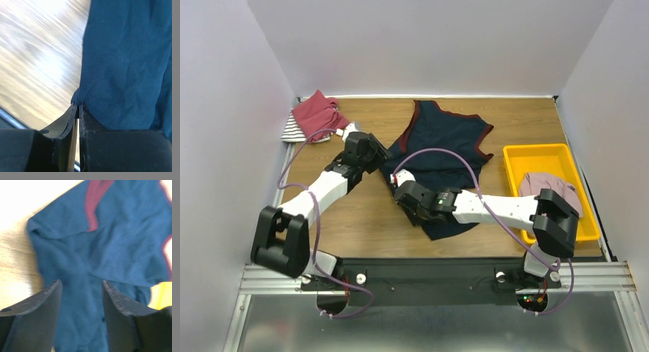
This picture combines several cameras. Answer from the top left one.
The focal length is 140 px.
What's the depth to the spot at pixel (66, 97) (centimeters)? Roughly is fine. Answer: Its depth is about 22 centimeters.
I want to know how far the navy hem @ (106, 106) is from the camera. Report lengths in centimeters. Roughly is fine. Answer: Depth: 21 centimeters.
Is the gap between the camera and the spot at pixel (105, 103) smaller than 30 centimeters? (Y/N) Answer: Y
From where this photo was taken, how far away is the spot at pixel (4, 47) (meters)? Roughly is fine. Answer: The spot at pixel (4, 47) sits about 0.21 meters away.
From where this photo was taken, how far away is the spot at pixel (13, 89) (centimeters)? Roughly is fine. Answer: The depth is 22 centimeters.
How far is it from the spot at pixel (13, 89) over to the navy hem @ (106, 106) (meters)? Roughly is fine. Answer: Straight line: 0.15 meters.
